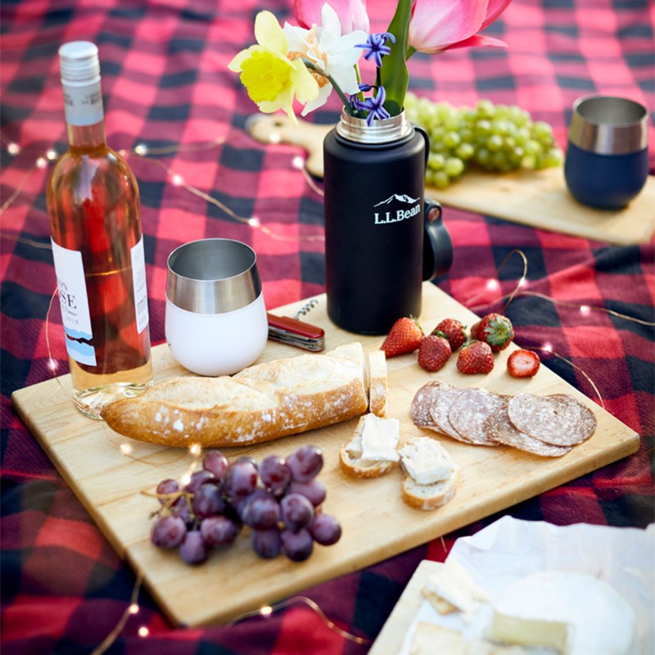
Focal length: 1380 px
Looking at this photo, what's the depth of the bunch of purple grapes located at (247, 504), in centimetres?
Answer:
96.7 centimetres
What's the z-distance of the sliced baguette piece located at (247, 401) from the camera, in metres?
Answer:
1.085 metres
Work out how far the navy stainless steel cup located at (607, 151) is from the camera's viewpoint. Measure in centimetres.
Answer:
143.8 centimetres
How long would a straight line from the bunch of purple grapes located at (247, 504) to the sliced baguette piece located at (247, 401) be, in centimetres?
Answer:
13.6 centimetres
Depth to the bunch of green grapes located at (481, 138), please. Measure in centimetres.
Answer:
153.2 centimetres
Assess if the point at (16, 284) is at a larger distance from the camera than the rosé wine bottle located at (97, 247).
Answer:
Yes
